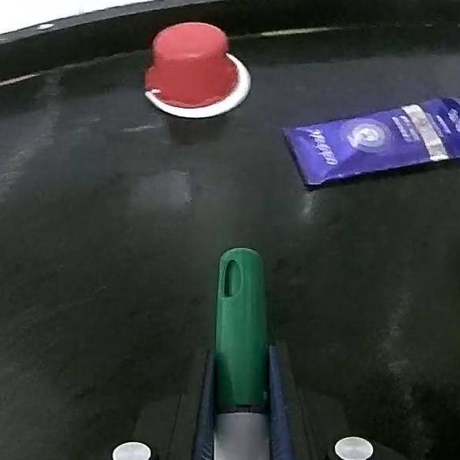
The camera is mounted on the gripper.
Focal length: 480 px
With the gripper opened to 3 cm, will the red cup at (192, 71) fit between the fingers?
nope
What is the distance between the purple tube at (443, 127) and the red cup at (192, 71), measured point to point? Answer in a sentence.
The red cup at (192, 71) lies at a distance from the purple tube at (443, 127) of about 17.8 cm.
